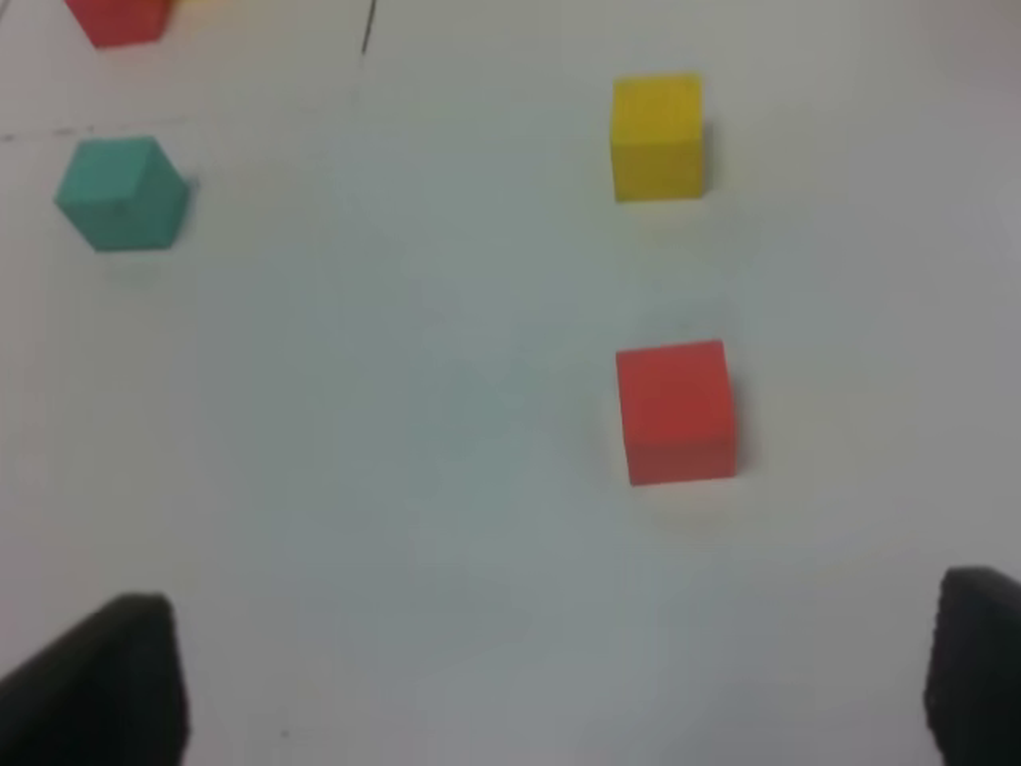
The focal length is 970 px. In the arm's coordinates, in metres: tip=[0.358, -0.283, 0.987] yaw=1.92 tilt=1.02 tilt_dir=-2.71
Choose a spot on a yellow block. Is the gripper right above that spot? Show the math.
Yellow block: at (659, 138)
Spot straight below the gripper: below the image
Offset right in the image ≈ 0.048 m
Offset up in the image ≈ 0.285 m
Image right, in the arm's axes = (cos(yaw), sin(yaw)) = (cos(1.92), sin(1.92)) = (-0.342, 0.940)
Image up, in the arm's axes = (-sin(yaw), cos(yaw)) = (-0.940, -0.342)
Move = offset right × image right + offset up × image up = 0.048 × (-0.342, 0.940) + 0.285 × (-0.940, -0.342) = (-0.284, -0.052) m
Target = tip + move = (0.358, -0.283) + (-0.284, -0.052) = (0.074, -0.335) m
Distance to move = √((-0.284)² + (-0.052)²) = 0.289 m
Lined up (within 0.02 m)? 0.289 ≥ 0.02, so no
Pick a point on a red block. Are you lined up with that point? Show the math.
Red block: at (675, 410)
Spot straight below the gripper: below the image
Offset right in the image ≈ 0.040 m
Offset up in the image ≈ 0.150 m
Image right, in the arm's axes = (cos(yaw), sin(yaw)) = (cos(1.92), sin(1.92)) = (-0.342, 0.940)
Image up, in the arm's axes = (-sin(yaw), cos(yaw)) = (-0.940, -0.342)
Move = offset right × image right + offset up × image up = 0.040 × (-0.342, 0.940) + 0.150 × (-0.940, -0.342) = (-0.155, -0.014) m
Target = tip + move = (0.358, -0.283) + (-0.155, -0.014) = (0.203, -0.297) m
Distance to move = √((-0.155)² + (-0.014)²) = 0.156 m
Lined up (within 0.02 m)? 0.156 ≥ 0.02, so no
